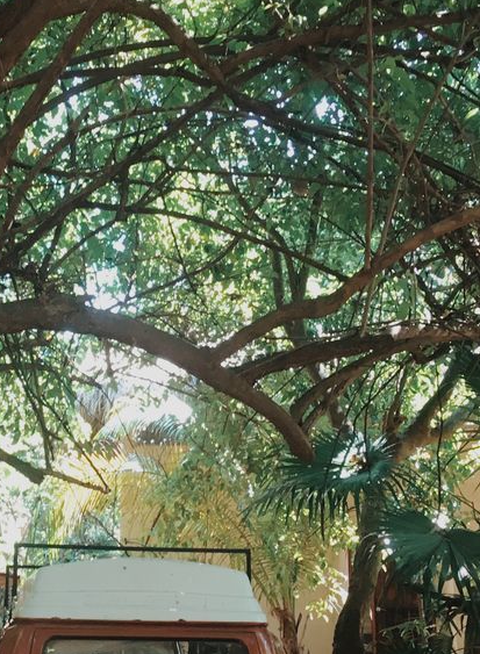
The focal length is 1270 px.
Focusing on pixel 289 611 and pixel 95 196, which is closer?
pixel 95 196

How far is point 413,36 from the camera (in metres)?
8.14

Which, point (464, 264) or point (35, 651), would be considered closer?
point (35, 651)

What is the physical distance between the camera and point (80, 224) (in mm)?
10619

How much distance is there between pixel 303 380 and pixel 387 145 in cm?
444

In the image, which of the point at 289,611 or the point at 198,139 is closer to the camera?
the point at 198,139

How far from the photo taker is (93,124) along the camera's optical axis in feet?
25.3

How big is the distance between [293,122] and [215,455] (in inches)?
375

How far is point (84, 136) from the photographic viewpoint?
9.59 m

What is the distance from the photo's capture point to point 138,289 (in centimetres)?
1169

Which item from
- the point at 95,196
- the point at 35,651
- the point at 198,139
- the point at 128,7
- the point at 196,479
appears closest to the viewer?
the point at 128,7

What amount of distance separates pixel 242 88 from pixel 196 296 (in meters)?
3.23

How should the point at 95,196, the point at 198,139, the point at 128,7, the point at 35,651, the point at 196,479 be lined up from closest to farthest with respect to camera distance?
the point at 128,7 < the point at 35,651 < the point at 198,139 < the point at 95,196 < the point at 196,479

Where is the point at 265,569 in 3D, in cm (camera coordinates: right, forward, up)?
(32, 1634, -311)

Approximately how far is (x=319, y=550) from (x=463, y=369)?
781 cm

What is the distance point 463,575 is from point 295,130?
3028 mm

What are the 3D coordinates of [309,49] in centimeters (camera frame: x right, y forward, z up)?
(38, 716, 155)

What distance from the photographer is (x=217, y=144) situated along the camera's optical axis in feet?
33.0

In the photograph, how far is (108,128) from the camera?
1025cm

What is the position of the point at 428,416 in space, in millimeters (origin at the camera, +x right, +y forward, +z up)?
(1468, 10113, -702)

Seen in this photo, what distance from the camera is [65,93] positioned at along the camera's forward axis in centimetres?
737

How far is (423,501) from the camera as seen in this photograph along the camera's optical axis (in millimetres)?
9588

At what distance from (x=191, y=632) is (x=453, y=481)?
135 inches
